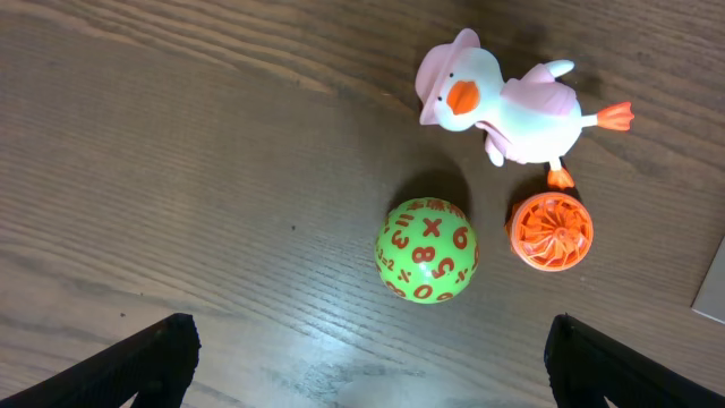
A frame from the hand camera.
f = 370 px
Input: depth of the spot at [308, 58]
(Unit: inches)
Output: I'd say 10.7 inches.
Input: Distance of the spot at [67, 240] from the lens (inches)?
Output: Around 11.6 inches.
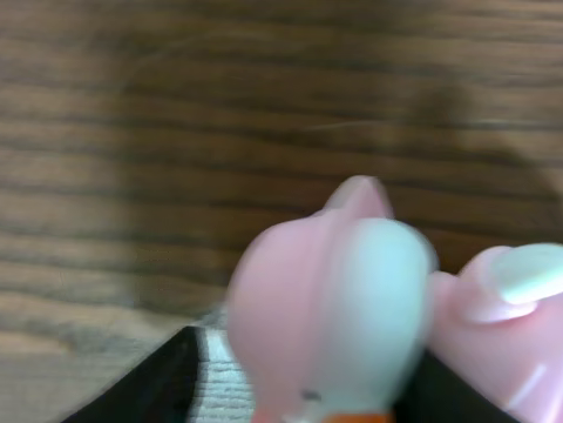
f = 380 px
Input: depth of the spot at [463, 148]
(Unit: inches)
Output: I'd say 4.2 inches.
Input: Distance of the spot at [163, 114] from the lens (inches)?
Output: Around 4.1 inches.
